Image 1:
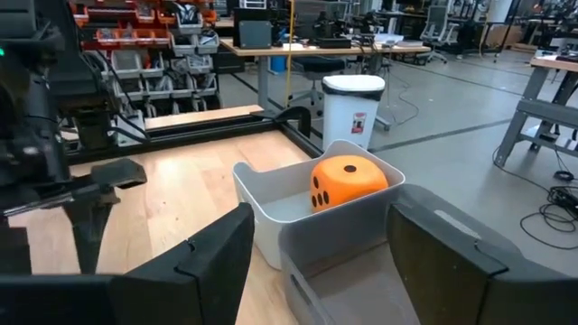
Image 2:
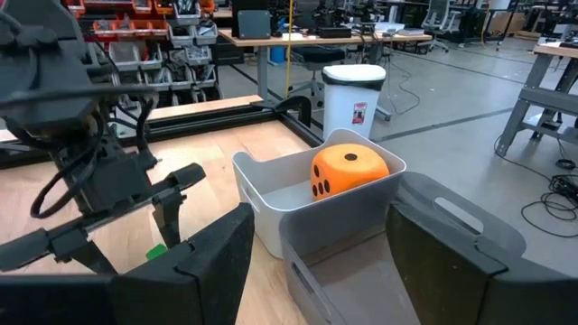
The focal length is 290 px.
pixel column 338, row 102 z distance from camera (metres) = 2.1
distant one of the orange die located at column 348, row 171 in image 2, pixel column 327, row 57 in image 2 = pixel column 327, row 57 in image 2
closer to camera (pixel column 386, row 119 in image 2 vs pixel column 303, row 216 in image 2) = pixel column 303, row 216 in image 2
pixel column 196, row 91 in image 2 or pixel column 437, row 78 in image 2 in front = pixel column 196, row 91 in image 2
